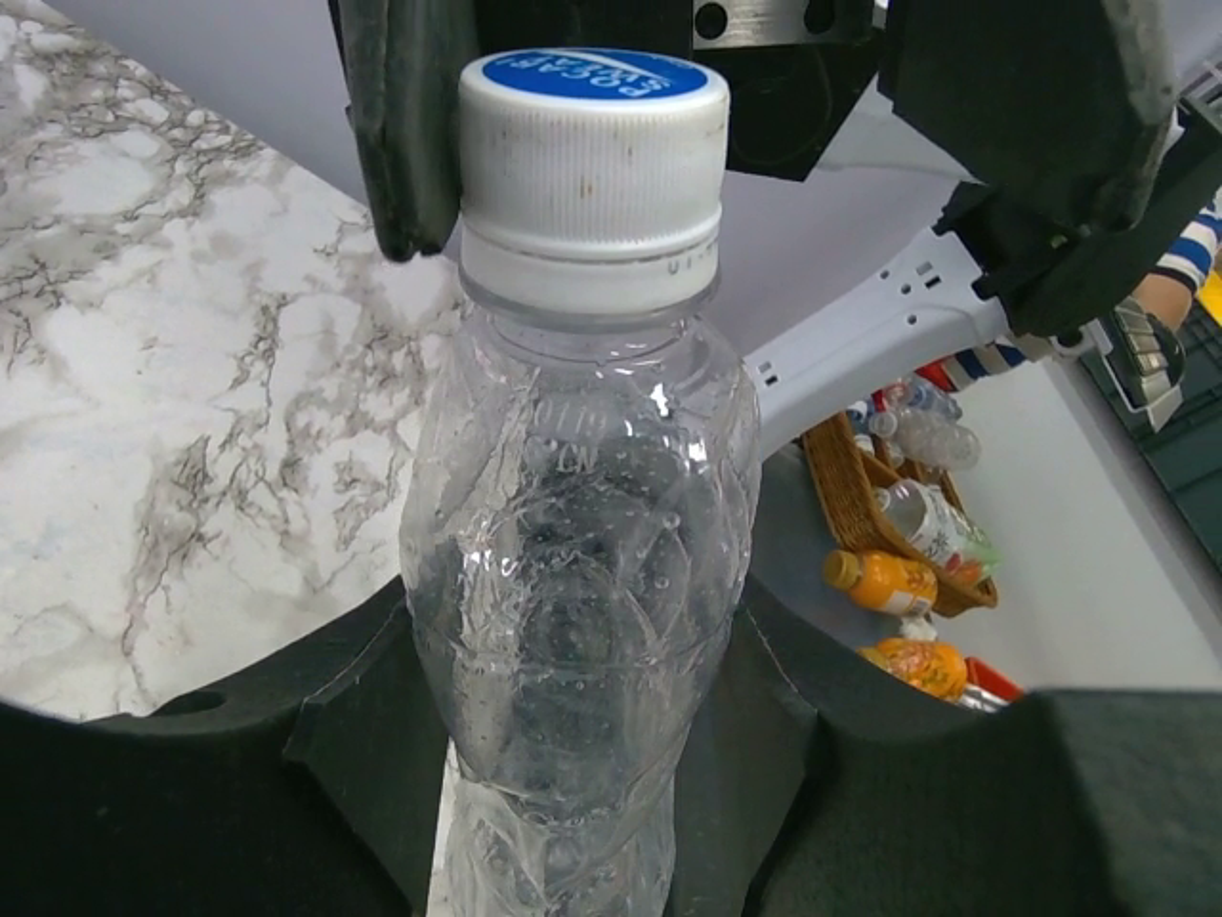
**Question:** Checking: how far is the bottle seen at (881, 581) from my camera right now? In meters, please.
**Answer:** 0.794 meters

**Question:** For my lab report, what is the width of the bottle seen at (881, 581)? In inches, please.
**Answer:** 2.4 inches

